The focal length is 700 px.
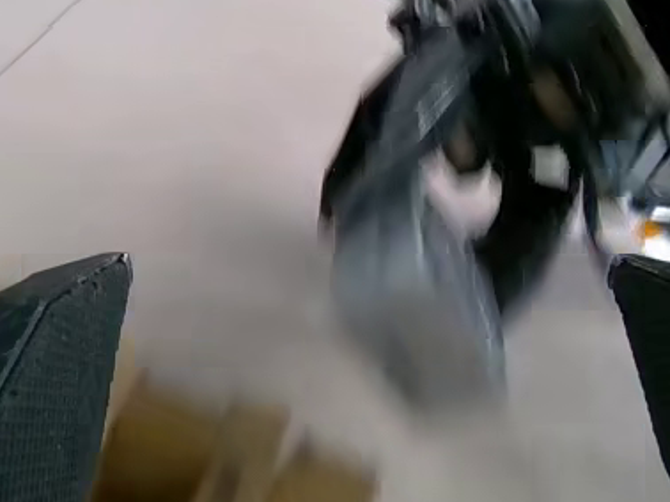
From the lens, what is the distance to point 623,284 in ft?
0.341

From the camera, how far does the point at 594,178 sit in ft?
0.647

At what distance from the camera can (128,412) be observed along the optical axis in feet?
0.574

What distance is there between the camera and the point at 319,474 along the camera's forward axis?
0.574ft

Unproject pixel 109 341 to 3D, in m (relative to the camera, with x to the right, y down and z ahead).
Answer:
(-0.030, 0.012, 0.092)

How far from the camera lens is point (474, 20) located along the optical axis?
17.5 cm

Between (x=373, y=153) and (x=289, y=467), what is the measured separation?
3.26 inches

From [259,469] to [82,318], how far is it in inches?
4.10

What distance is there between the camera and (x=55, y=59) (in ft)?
1.235

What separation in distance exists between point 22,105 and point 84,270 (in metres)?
0.283

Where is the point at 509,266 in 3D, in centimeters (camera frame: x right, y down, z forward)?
(4.8, 0.4, 19.5)

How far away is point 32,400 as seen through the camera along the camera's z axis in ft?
0.224

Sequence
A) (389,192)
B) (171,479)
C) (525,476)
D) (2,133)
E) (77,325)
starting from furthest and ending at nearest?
(2,133), (525,476), (171,479), (389,192), (77,325)

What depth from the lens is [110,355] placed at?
0.307 ft

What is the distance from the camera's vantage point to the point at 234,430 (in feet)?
0.605

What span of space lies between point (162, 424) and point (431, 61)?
0.111m

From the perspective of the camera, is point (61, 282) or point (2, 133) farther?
point (2, 133)

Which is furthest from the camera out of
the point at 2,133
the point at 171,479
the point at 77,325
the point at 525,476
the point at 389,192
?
the point at 2,133

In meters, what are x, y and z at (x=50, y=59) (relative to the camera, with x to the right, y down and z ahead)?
(-0.156, -0.105, 0.375)

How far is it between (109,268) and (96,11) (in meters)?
0.395

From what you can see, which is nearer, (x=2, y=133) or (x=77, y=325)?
(x=77, y=325)

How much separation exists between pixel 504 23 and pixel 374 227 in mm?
71

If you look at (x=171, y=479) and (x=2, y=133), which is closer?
(x=171, y=479)
